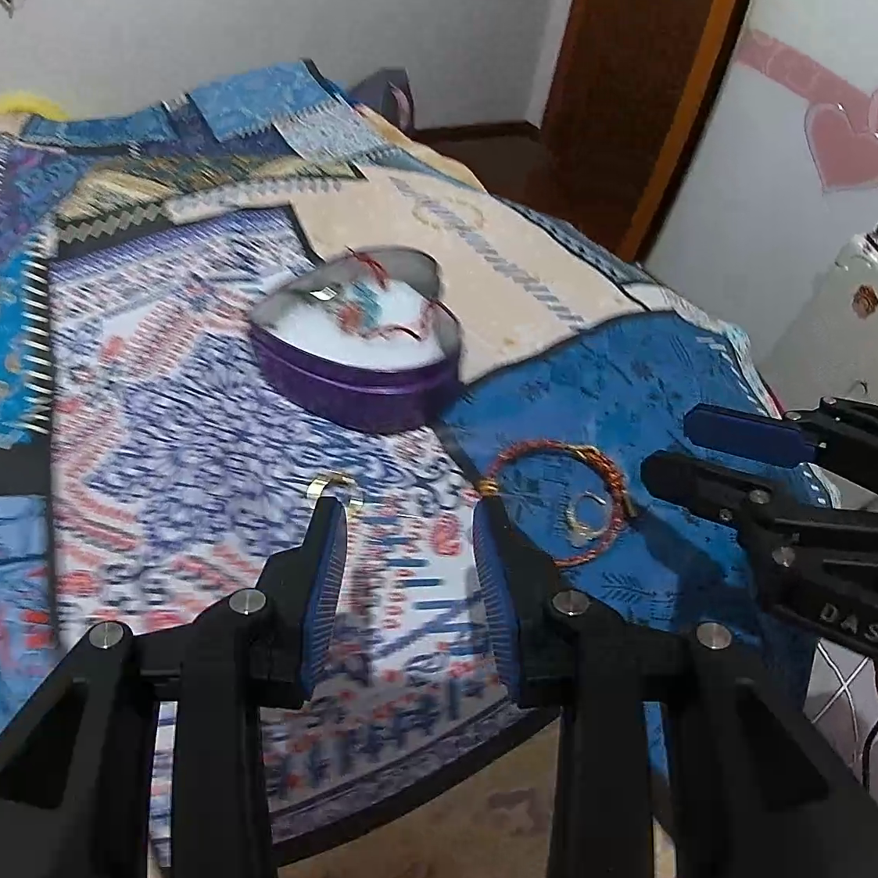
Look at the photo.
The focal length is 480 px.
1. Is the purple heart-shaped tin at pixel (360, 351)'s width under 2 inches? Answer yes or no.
no
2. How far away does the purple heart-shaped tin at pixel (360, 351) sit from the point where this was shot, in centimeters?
Approximately 21.5 centimeters.
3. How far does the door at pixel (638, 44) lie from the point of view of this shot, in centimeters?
Estimated at 133.6 centimeters.
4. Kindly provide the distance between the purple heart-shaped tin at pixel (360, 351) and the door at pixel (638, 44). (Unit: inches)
Roughly 76.4 inches.
